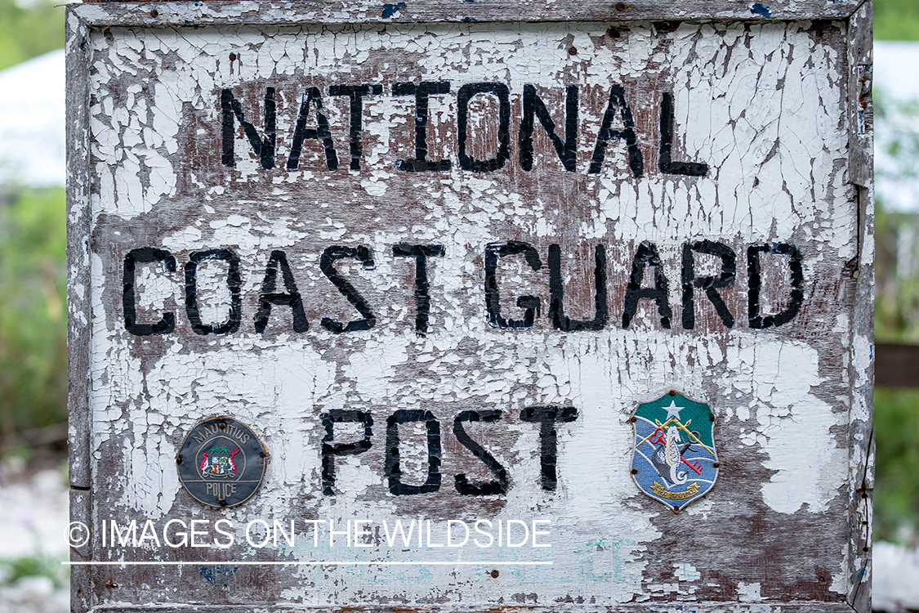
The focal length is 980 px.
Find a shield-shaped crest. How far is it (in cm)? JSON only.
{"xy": [675, 449], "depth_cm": 96.5}
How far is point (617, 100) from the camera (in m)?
0.969
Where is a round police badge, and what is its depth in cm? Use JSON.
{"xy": [221, 463], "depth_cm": 97.0}
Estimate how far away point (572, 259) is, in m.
0.972
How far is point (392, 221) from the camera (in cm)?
97.3
